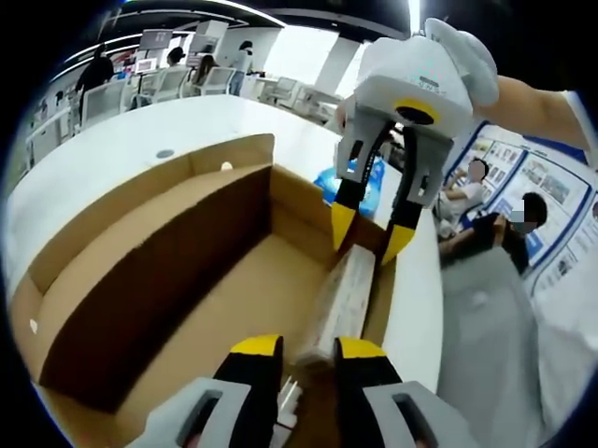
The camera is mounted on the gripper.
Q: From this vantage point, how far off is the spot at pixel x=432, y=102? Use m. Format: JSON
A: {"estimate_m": 0.064}
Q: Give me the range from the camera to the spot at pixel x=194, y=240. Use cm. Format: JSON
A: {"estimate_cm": 14.0}
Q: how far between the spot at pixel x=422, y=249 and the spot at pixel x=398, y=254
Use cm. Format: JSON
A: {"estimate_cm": 10.0}
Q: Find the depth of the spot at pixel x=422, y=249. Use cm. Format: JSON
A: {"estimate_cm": 38.1}
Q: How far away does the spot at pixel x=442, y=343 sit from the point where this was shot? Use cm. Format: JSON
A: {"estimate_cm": 23.2}
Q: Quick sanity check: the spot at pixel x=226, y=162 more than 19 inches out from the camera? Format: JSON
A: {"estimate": false}
